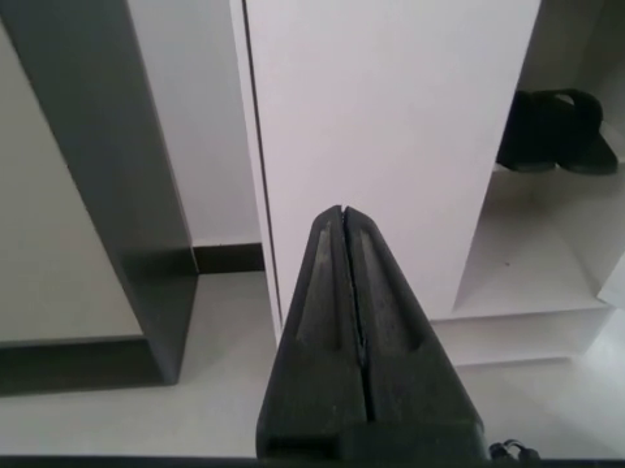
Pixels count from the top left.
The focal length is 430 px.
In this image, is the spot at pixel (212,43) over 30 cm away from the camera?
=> yes
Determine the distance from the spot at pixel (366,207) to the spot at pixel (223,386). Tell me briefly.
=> Around 30.6 cm.
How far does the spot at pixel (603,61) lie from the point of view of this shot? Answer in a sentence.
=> The spot at pixel (603,61) sits about 46.2 cm away.
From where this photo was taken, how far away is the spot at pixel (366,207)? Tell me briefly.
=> About 36.2 cm from the camera.
